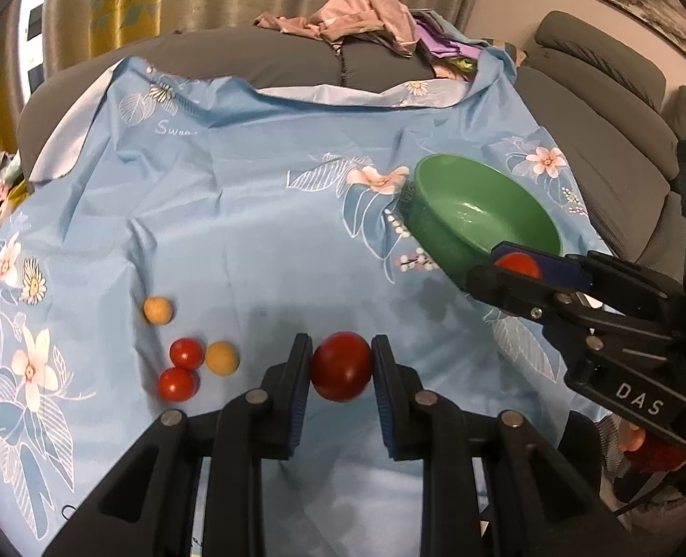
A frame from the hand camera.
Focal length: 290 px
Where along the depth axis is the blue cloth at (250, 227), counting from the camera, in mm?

307 mm

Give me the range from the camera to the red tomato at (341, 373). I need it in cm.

10.4 cm

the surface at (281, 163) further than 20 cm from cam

Yes

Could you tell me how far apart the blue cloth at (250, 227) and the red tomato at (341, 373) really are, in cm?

24.6 cm

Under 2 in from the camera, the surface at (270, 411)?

No

